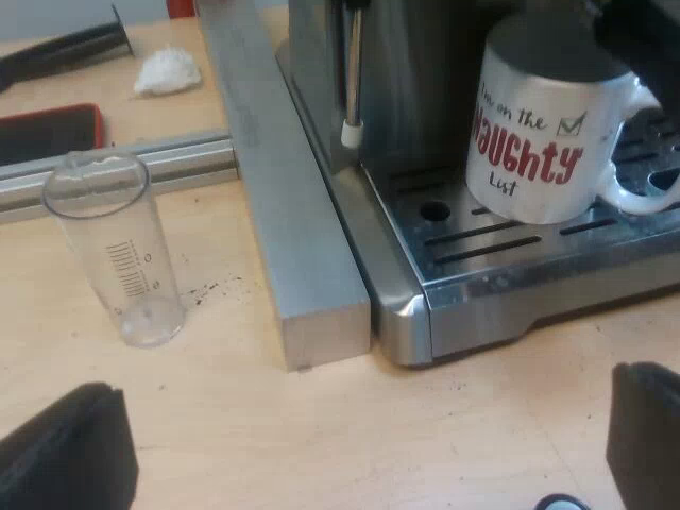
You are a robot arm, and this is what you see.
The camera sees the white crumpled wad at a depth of 22.9 inches.
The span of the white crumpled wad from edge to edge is 2.2 inches.
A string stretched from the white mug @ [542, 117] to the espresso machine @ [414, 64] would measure 3.6 inches.
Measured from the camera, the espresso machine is 15.0 inches away.
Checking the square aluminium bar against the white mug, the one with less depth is the white mug.
